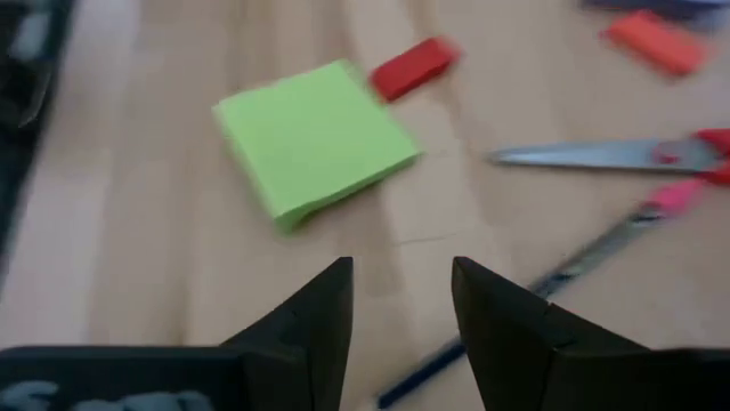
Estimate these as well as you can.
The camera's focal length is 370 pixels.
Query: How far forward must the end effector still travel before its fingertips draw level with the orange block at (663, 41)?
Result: roughly 12.4 centimetres
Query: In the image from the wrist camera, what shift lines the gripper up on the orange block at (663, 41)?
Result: right 15.2 centimetres, then up 7.1 centimetres
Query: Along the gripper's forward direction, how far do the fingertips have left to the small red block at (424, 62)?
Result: roughly 12.2 centimetres
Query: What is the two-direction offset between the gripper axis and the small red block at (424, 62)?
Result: right 2.2 centimetres, then up 6.0 centimetres
